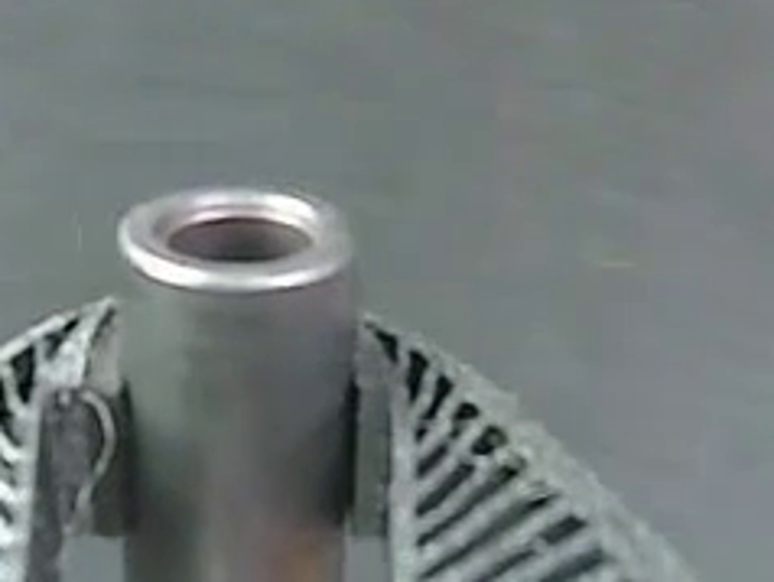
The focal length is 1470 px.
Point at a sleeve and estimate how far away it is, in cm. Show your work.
Location: (235, 463)
Opposite edges: (117, 427), (354, 436)
Apparent size = √((354 - 117)² + (436 - 427)²) = 237 px
Actual size ≈ 2.0 cm
Depth = focal length × actual size / apparent size = 1470 × 2.0 / 237 = 12.4 cm
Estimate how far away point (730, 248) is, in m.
0.245
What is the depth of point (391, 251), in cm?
24.3
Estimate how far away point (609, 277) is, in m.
0.242
